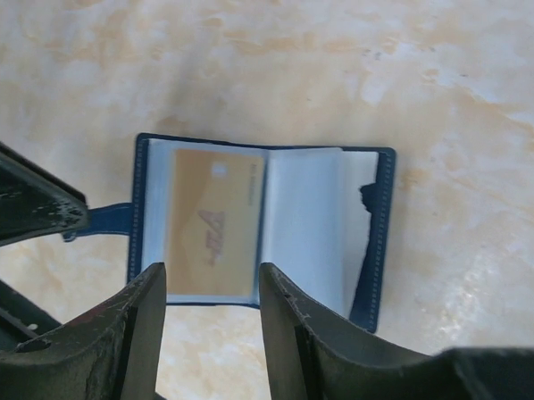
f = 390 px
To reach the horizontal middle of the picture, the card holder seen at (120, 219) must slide right.
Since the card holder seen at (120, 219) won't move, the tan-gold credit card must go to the left in the image to meet it.
